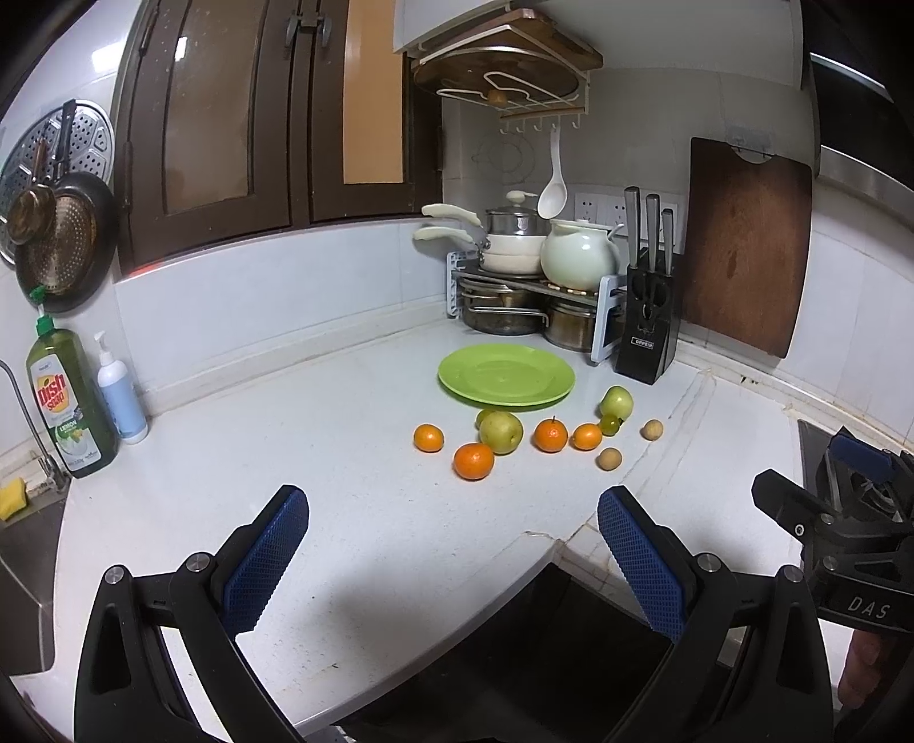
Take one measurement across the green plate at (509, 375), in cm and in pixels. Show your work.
Actual span ~ 22.0 cm
Edges: (438, 374), (574, 374)
Span in pixels = 574 - 438 = 136 px
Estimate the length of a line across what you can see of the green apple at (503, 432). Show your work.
Actual span ~ 4.9 cm
Edges: (485, 417), (517, 445)
Span in pixels = sqrt((517 - 485)**2 + (445 - 417)**2) = 43 px
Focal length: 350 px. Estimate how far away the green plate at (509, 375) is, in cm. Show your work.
Distance from the camera = focal length * actual span / span in pixels = 350 * 22.0 / 136 = 56.6 cm
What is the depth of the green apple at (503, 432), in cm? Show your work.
Distance from the camera = focal length * actual span / span in pixels = 350 * 4.9 / 43 = 39.9 cm
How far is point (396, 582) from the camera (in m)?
0.26
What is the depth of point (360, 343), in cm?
72.6
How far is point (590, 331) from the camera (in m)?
0.66
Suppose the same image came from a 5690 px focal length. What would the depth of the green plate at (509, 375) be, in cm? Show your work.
Distance from the camera = focal length * actual span / span in pixels = 5690 * 22.0 / 136 = 920.4 cm
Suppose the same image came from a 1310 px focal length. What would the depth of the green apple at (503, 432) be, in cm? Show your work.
Distance from the camera = focal length * actual span / span in pixels = 1310 * 4.9 / 43 = 149.3 cm
